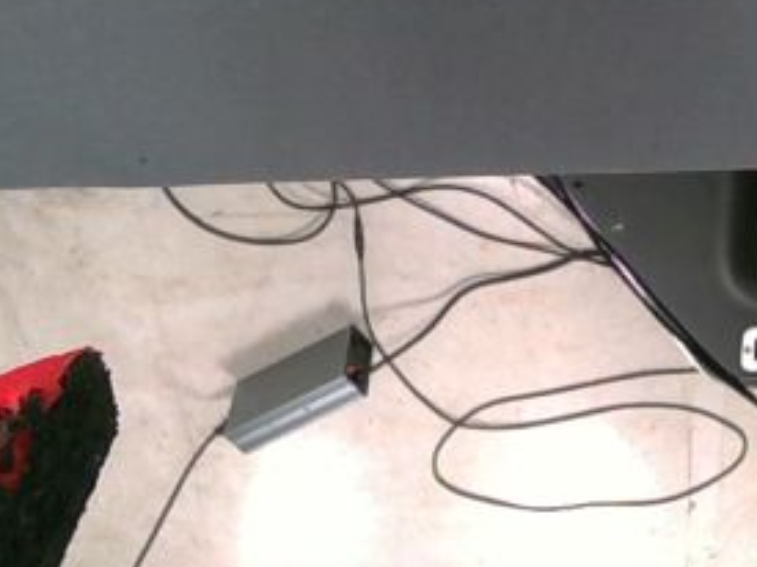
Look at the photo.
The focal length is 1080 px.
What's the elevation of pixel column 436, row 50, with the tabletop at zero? 0.0 centimeters
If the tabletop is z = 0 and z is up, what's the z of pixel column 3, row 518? 18.1 centimeters
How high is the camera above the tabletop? 23.4 centimeters
